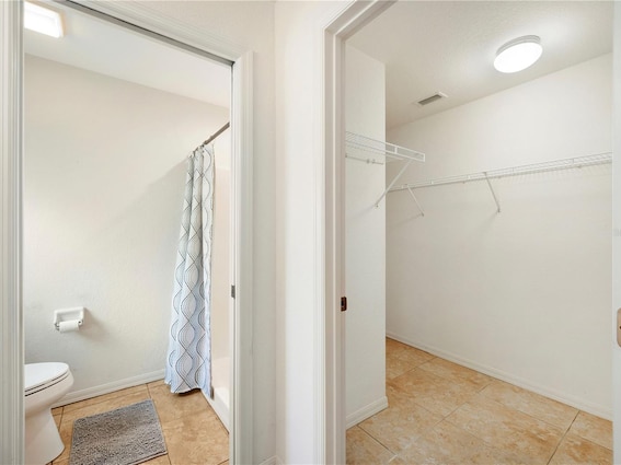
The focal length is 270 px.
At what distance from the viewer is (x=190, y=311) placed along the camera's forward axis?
205 cm

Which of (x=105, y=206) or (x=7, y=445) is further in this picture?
(x=105, y=206)

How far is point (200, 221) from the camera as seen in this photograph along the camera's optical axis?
2122mm

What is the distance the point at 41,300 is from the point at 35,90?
1462mm

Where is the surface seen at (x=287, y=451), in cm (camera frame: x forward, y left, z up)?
(130, 11, -104)

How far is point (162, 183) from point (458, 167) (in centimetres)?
271

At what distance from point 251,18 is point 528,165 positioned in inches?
89.0

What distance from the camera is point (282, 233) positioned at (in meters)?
1.34

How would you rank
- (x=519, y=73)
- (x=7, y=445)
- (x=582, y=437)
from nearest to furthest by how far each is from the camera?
(x=7, y=445) < (x=582, y=437) < (x=519, y=73)

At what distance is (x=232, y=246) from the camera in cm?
131

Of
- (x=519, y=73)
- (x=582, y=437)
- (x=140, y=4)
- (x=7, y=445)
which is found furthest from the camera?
(x=519, y=73)

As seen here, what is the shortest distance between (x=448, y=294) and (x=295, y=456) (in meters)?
2.10

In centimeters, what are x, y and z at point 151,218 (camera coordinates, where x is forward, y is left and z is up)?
(226, 135, 12)

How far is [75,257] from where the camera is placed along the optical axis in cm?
196

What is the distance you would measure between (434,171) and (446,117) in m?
0.52

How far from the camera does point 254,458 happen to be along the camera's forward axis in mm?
1305

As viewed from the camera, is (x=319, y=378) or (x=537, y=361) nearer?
(x=319, y=378)

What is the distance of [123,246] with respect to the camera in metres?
2.14

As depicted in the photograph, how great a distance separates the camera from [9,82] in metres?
0.83

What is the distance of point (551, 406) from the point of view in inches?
79.8

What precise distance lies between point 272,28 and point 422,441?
8.10 feet

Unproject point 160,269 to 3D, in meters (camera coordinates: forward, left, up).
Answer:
(2.30, 1.29, -0.32)
